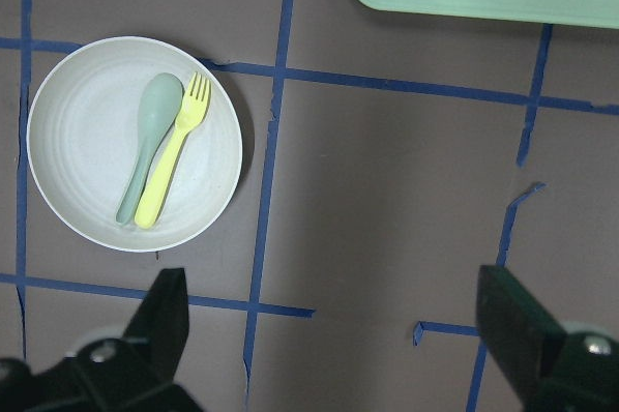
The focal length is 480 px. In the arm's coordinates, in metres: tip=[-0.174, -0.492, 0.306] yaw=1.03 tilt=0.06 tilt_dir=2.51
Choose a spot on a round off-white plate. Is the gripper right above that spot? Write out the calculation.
Round off-white plate: at (82, 137)
Spot straight below the gripper: (314, 154)
Gap right in the image ≈ -0.221 m
Gap up in the image ≈ 0.020 m
Image right, in the arm's axes = (cos(yaw), sin(yaw)) = (cos(1.03), sin(1.03)) = (0.515, 0.857)
Image up, in the arm's axes = (-sin(yaw), cos(yaw)) = (-0.857, 0.515)
Move = gap right * image right + gap up * image up = -0.221 * (0.515, 0.857) + 0.020 * (-0.857, 0.515) = (-0.131, -0.179) m
New position = tip + move = (-0.174, -0.492) + (-0.131, -0.179) = (-0.305, -0.671) m
Length of the move = sqrt((-0.131)^2 + (-0.179)^2) = 0.222 m
Lined up (within 0.02 m)? 0.222 >= 0.02, so no
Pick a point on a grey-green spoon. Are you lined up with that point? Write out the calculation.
Grey-green spoon: at (159, 106)
Spot straight below the gripper: (314, 154)
Gap right in the image ≈ -0.141 m
Gap up in the image ≈ 0.048 m
Image right, in the arm's axes = (cos(yaw), sin(yaw)) = (cos(1.03), sin(1.03)) = (0.515, 0.857)
Image up, in the arm's axes = (-sin(yaw), cos(yaw)) = (-0.857, 0.515)
Move = gap right * image right + gap up * image up = -0.141 * (0.515, 0.857) + 0.048 * (-0.857, 0.515) = (-0.114, -0.096) m
New position = tip + move = (-0.174, -0.492) + (-0.114, -0.096) = (-0.288, -0.588) m
Length of the move = sqrt((-0.114)^2 + (-0.096)^2) = 0.149 m
Lined up (within 0.02 m)? 0.149 >= 0.02, so no
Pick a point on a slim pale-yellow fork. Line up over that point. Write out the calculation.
Slim pale-yellow fork: at (197, 96)
Spot straight below the gripper: (314, 154)
Gap right in the image ≈ -0.108 m
Gap up in the image ≈ 0.057 m
Image right, in the arm's axes = (cos(yaw), sin(yaw)) = (cos(1.03), sin(1.03)) = (0.515, 0.857)
Image up, in the arm's axes = (-sin(yaw), cos(yaw)) = (-0.857, 0.515)
Move = gap right * image right + gap up * image up = -0.108 * (0.515, 0.857) + 0.057 * (-0.857, 0.515) = (-0.104, -0.063) m
New position = tip + move = (-0.174, -0.492) + (-0.104, -0.063) = (-0.278, -0.555) m
Length of the move = sqrt((-0.104)^2 + (-0.063)^2) = 0.122 m
Already lined up (within 0.02 m)? 0.122 >= 0.02, so no
